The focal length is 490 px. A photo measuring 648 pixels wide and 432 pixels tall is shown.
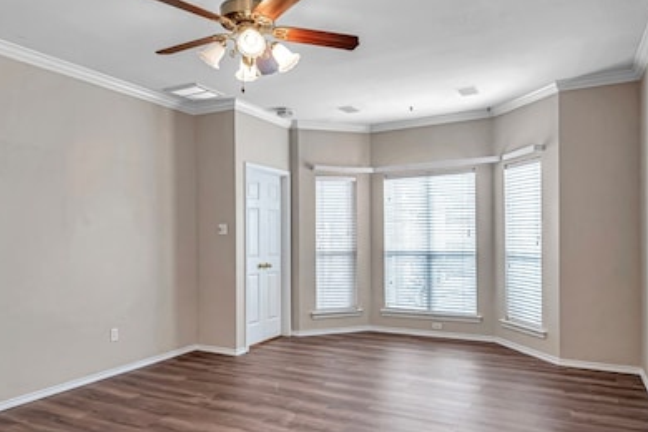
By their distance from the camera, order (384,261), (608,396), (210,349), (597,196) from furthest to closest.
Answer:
1. (384,261)
2. (210,349)
3. (597,196)
4. (608,396)

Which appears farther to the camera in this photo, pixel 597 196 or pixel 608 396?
pixel 597 196

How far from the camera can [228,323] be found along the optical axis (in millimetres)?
5517

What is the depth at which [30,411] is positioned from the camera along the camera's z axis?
3.80 meters

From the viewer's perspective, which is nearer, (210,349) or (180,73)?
(180,73)

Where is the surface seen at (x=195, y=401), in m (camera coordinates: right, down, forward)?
(-1.07, 1.54, 4.00)

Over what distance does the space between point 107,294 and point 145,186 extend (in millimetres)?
1183

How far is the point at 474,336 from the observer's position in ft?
20.1

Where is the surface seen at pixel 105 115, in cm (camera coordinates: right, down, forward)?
(-211, -97, 475)

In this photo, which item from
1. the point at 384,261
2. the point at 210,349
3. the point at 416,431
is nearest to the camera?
the point at 416,431

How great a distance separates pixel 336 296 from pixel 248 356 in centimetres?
165

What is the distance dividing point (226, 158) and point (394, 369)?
295cm

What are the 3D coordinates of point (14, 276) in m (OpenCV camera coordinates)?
(-2.49, 0.49, 3.91)

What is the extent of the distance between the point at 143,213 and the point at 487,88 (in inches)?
151

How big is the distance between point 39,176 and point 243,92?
2.13 m

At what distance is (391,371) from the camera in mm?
4811

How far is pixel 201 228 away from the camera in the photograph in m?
5.77

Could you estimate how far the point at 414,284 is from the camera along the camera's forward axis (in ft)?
21.4

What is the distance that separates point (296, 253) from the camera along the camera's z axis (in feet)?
21.1

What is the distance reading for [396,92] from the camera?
521cm

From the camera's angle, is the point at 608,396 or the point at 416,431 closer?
the point at 416,431

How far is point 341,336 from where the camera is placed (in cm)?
637

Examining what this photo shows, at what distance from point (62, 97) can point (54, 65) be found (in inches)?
10.5
